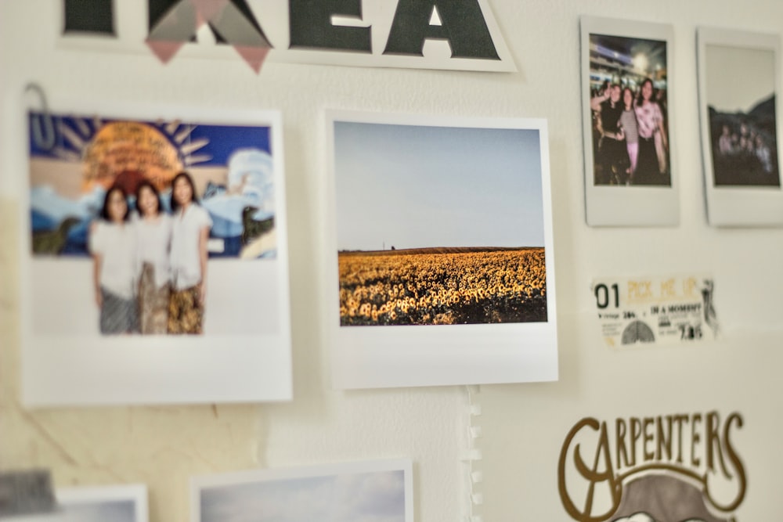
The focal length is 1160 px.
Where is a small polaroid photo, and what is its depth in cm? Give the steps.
Location: (153, 255)
Opposite edges: (129, 105), (174, 403)
Apparent span = √((174 − 129)² + (403 − 105)²) = 301 px
Physical span ≈ 10.8 cm
Distance from the camera = focal length × physical span ÷ apparent span = 1160 × 10.8 ÷ 301 = 41.6 cm
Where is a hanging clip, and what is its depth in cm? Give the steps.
Location: (42, 121)
Opposite edges: (35, 84), (47, 150)
Apparent span = √((47 − 35)² + (150 − 84)²) = 67 px
Physical span ≈ 2.4 cm
Distance from the camera = focal length × physical span ÷ apparent span = 1160 × 2.4 ÷ 67 = 41.6 cm
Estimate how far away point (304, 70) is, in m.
0.440
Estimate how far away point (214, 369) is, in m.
0.417
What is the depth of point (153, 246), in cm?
41.5
